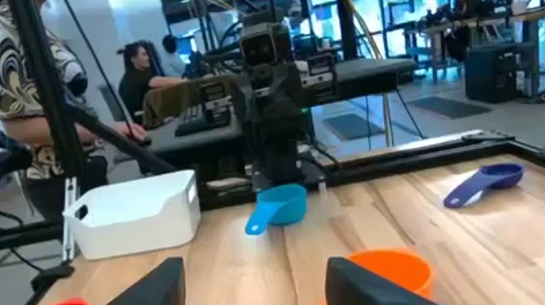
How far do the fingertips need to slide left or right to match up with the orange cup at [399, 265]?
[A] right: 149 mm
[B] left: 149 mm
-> A
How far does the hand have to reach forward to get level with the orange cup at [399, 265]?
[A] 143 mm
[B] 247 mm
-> B
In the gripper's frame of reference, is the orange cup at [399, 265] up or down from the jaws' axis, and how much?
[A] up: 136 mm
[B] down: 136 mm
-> B
